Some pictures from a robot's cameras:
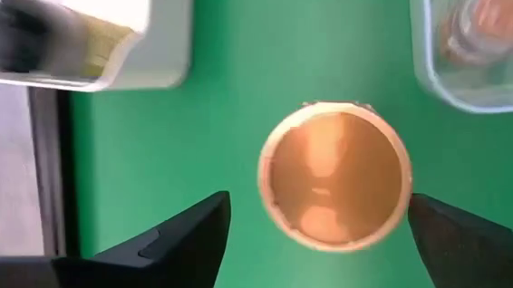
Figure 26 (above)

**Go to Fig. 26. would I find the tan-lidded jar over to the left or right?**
right

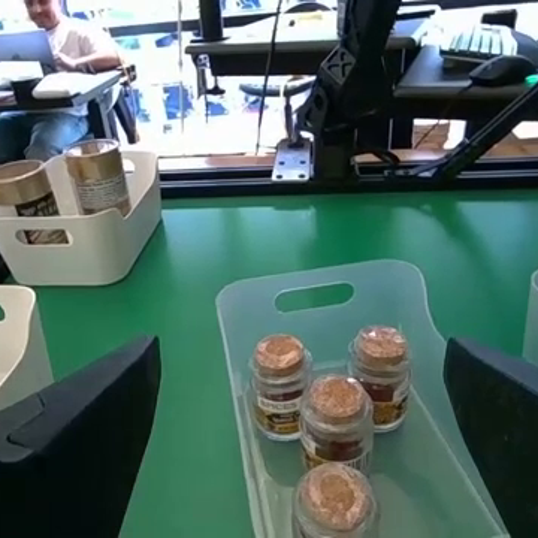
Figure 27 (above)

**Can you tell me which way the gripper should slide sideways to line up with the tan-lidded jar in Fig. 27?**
left

